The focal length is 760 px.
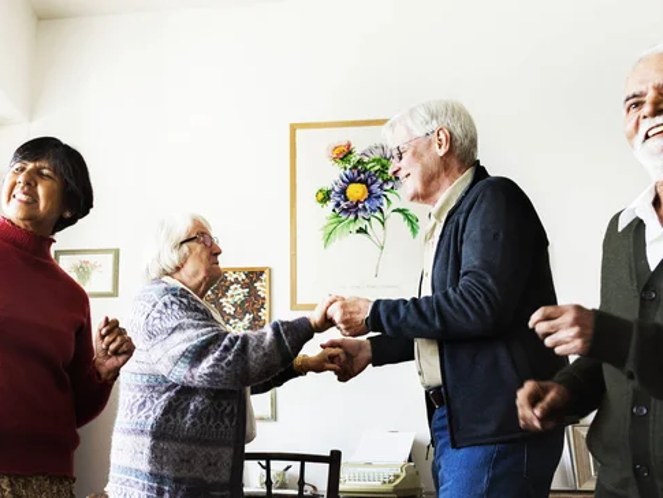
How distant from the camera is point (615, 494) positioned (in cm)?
123

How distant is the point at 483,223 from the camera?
1.63m

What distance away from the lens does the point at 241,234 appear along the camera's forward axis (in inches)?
143

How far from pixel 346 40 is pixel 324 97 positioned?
322mm

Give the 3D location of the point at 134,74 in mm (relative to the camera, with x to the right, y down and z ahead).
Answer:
(-1005, -889, 3880)

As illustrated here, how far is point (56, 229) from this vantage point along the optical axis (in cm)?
191

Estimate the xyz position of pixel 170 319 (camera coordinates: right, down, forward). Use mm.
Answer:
(-403, 176, 1899)

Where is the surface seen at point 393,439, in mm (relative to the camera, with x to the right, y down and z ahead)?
(260, 808, 3246)

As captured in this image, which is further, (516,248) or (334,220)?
(334,220)

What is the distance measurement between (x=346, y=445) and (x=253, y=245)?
1.02 m

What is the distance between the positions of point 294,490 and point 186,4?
2.45 metres

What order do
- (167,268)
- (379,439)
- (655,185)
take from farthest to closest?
1. (379,439)
2. (167,268)
3. (655,185)

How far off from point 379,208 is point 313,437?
1.09 m

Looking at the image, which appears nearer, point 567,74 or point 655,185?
point 655,185

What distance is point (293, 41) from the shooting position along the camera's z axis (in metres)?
3.82

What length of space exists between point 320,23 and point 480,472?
110 inches

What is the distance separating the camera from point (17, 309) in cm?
163

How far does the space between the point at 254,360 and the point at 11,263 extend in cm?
59

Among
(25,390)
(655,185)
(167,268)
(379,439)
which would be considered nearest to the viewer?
(655,185)

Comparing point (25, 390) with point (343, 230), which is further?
point (343, 230)

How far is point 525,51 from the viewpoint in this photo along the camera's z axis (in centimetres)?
367

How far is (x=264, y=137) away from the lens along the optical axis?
12.2 ft

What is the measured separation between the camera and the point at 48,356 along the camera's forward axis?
66.5 inches
